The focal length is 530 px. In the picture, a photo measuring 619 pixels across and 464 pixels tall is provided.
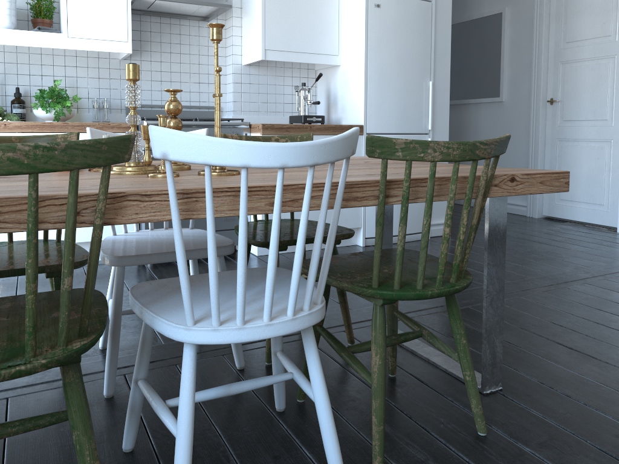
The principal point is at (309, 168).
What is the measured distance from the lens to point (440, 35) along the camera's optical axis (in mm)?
4144

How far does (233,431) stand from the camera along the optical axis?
148 centimetres

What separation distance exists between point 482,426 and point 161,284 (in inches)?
37.5

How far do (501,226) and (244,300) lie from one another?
0.97m

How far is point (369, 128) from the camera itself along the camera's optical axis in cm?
381

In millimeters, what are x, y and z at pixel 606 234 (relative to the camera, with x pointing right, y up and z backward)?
(2434, -538, -4370)

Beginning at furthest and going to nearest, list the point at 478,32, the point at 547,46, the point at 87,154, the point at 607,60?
the point at 478,32
the point at 547,46
the point at 607,60
the point at 87,154

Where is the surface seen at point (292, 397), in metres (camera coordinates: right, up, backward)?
(-0.05, -0.72, -1.66)

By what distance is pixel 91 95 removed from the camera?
12.2 ft

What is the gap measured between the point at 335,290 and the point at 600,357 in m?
1.25

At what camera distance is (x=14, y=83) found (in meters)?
3.50

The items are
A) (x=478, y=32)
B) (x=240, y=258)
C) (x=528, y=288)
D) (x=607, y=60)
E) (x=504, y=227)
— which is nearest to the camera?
(x=240, y=258)

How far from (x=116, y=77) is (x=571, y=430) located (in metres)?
3.41

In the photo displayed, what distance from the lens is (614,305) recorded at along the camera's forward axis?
257 cm

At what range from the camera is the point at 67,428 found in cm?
149

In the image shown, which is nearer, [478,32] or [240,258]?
[240,258]

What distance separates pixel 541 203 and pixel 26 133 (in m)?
4.45

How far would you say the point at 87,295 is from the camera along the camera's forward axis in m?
0.98

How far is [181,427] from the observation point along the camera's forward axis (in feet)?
3.53

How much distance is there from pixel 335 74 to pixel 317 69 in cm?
27

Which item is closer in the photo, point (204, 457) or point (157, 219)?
point (157, 219)

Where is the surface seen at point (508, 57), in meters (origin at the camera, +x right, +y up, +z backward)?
(2.03, 1.14, -5.45)
